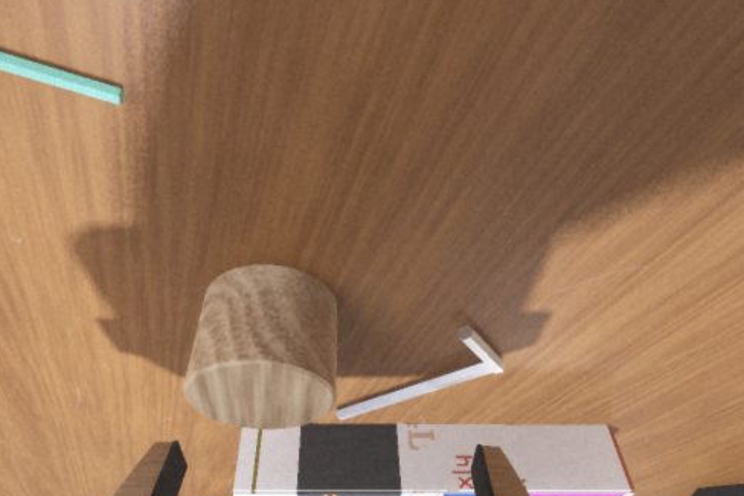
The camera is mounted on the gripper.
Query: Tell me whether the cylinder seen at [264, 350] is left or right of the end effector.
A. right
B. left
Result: B. left
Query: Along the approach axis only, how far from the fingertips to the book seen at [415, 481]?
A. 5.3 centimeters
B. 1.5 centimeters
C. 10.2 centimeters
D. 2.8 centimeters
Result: D. 2.8 centimeters
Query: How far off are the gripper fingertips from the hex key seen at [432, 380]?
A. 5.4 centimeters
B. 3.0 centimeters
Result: A. 5.4 centimeters
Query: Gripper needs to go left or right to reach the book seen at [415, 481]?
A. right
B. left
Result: A. right
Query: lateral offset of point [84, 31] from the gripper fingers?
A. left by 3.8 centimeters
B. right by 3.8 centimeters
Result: A. left by 3.8 centimeters
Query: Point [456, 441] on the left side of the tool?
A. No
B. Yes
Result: A. No
